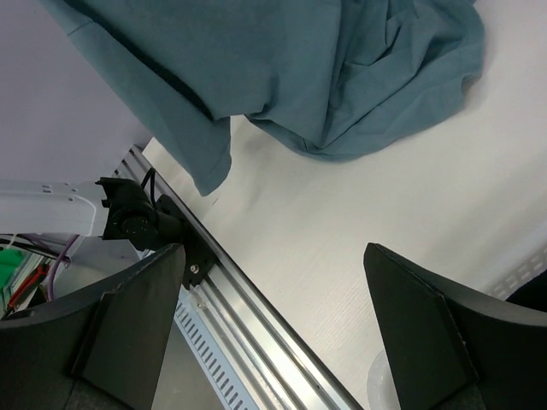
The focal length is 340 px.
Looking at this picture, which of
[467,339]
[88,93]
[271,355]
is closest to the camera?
[467,339]

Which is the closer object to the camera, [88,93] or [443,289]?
[443,289]

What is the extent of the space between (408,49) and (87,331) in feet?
1.450

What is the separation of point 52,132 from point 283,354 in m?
0.597

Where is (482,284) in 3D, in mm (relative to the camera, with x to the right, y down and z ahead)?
(144, 53, 232)

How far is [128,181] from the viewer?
0.480 metres

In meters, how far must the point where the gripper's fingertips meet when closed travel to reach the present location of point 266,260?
0.319

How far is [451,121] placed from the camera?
39.0 centimetres

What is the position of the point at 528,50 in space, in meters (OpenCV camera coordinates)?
(0.282, -0.177, 0.371)

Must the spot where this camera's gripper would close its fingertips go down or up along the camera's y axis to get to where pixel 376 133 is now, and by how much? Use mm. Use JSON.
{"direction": "up", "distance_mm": 111}

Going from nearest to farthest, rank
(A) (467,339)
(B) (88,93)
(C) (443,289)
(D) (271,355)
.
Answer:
(A) (467,339)
(C) (443,289)
(D) (271,355)
(B) (88,93)

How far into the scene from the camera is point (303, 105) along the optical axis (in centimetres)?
43.5

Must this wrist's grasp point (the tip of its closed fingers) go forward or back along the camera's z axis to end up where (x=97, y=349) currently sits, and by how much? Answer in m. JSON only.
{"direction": "back", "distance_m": 0.069}

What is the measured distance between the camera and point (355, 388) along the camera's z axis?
0.348 metres

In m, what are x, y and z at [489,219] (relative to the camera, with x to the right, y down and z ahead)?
(0.215, 0.011, 0.336)

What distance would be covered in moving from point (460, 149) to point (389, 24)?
18.5 centimetres

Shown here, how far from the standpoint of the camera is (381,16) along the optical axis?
0.429m

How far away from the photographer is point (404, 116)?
0.393 m

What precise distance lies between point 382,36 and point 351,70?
5.6cm

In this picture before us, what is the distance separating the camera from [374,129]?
0.412 meters

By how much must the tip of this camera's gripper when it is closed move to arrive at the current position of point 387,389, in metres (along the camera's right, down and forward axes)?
(0.082, 0.111, 0.090)

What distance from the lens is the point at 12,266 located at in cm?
90.9

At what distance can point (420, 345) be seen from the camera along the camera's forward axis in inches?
3.76

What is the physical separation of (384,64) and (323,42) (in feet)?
0.259

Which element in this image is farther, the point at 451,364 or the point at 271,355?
the point at 271,355

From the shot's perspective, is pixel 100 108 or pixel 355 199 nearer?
pixel 355 199

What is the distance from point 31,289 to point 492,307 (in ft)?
3.302
